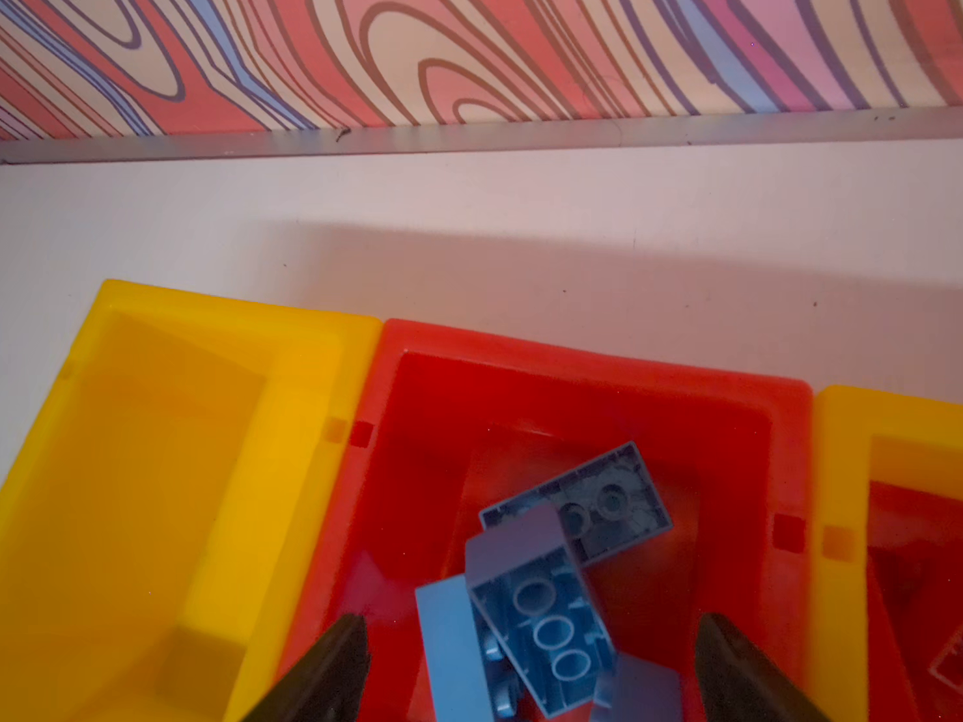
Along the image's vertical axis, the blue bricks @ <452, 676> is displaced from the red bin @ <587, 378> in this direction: down.
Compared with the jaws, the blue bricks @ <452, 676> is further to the left in the image.
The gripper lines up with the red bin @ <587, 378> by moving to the right.
